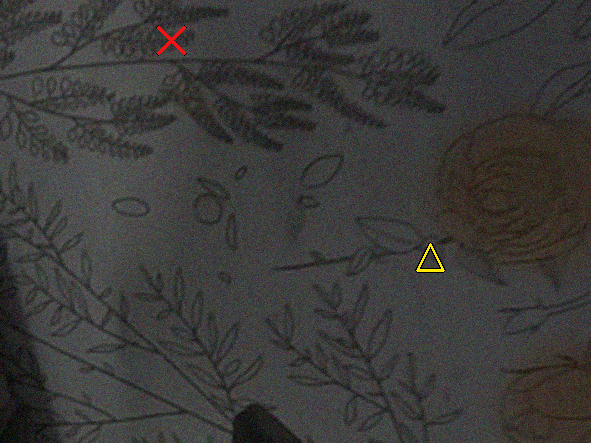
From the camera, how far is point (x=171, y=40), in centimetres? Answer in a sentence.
That's 17.6 cm.

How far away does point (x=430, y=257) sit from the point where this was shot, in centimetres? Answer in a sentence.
The depth is 17.1 cm.

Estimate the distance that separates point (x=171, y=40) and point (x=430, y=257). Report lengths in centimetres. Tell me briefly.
Approximately 6.3 cm.

